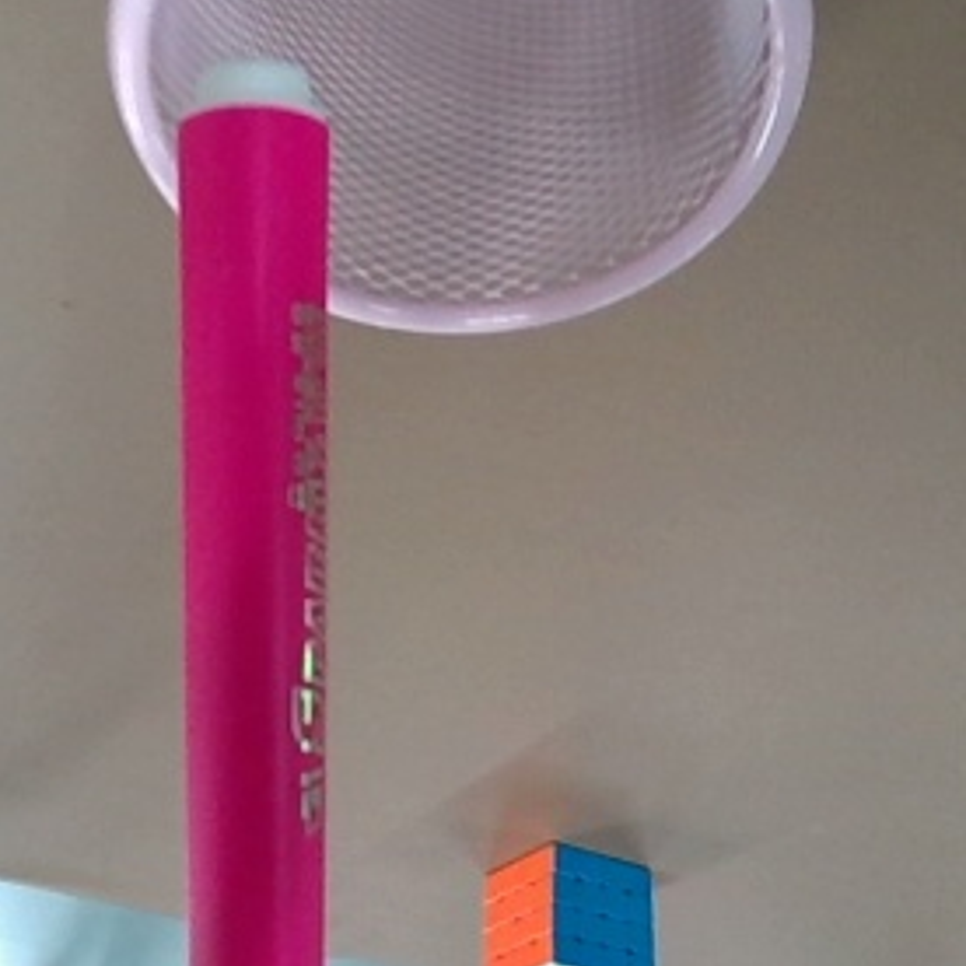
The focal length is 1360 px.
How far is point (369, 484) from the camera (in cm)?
41.8
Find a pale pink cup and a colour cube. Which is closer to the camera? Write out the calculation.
Pale pink cup: pixel (610, 159), depth ≈ 22.3 cm
Colour cube: pixel (568, 922), depth ≈ 64.3 cm
Depths: 22.3 < 64.3
Answer: pale pink cup
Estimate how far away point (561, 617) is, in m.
0.481
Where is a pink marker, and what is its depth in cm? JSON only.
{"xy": [257, 544], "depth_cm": 12.9}
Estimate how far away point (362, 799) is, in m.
0.632
